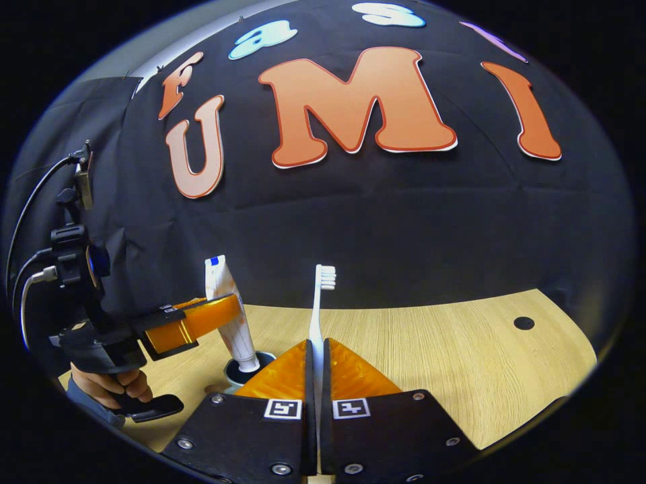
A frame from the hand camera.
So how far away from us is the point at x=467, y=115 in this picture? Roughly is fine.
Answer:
I'd estimate 25 centimetres.
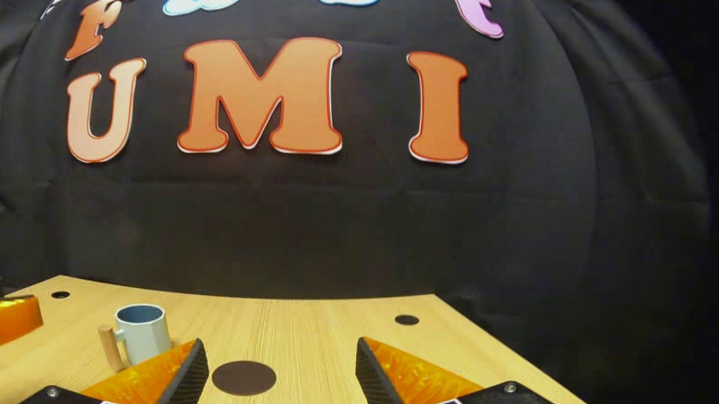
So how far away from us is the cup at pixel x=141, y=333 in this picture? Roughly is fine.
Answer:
I'd estimate 24 centimetres.
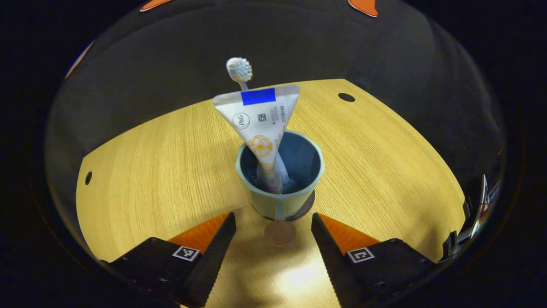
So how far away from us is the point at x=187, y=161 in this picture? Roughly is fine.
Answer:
I'd estimate 25 centimetres.
